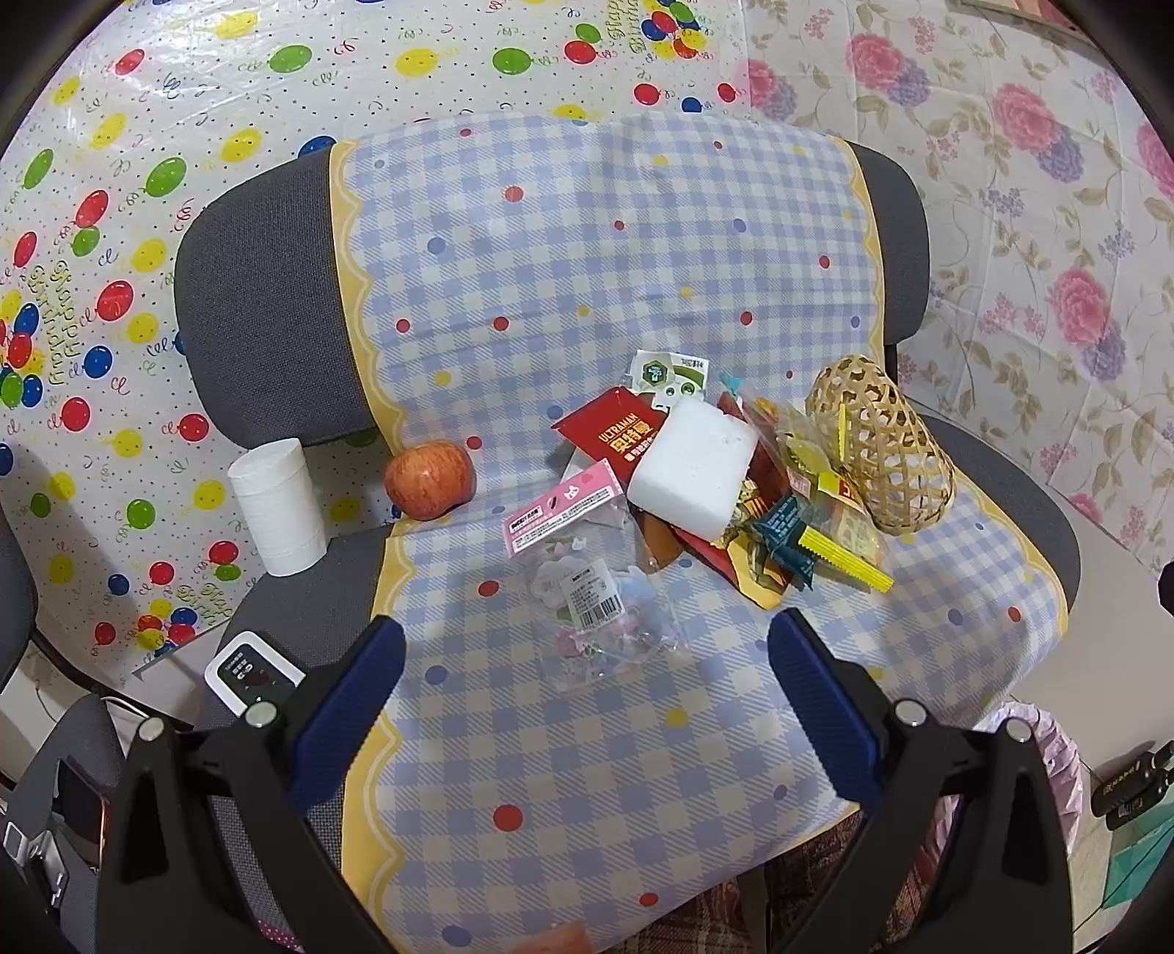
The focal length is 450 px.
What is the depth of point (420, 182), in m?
0.293
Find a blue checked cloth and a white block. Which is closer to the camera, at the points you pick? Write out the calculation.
Blue checked cloth: pixel (515, 806), depth: about 19.1 cm
White block: pixel (687, 481), depth: about 28.4 cm
Depths: 19.1 < 28.4
Closer: blue checked cloth
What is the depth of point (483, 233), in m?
0.321
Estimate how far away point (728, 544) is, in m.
0.293
